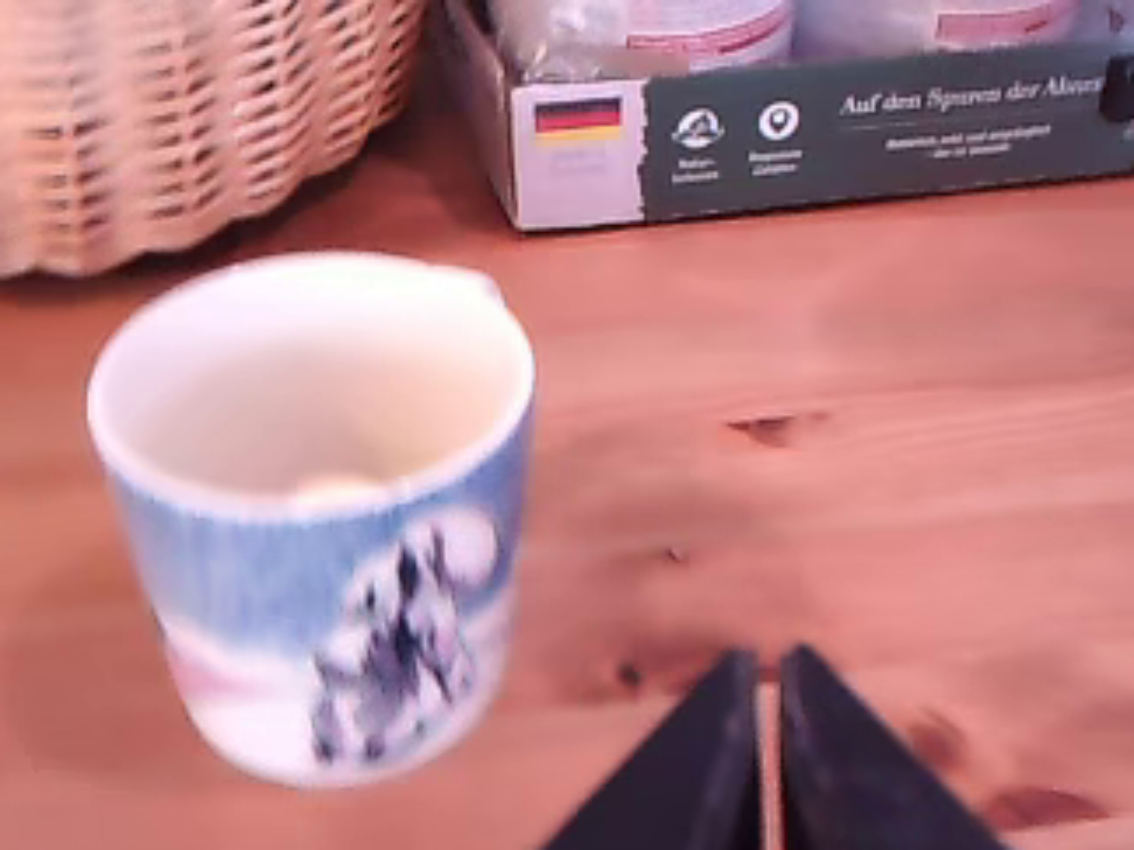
How long would the cup at (x=313, y=421) be if I held it up to a ruler in inches? Just the number.
4.3
Verify: width of the cup at (x=313, y=421) > 2 inches?
yep
